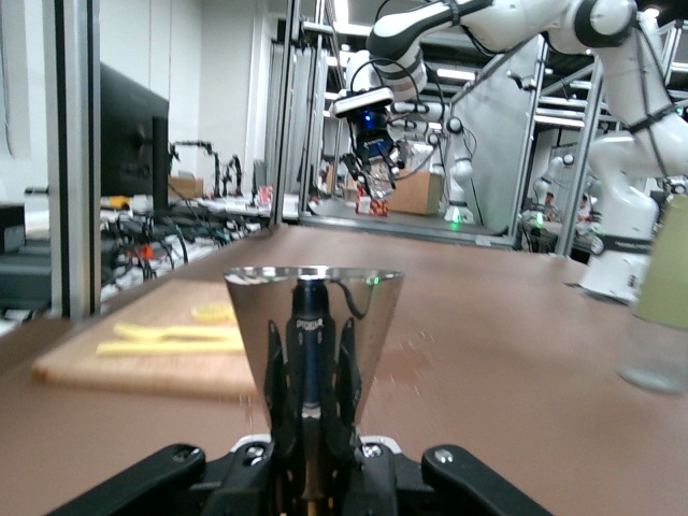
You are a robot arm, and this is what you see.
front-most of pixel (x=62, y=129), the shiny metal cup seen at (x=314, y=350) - The shiny metal cup seen at (x=314, y=350).
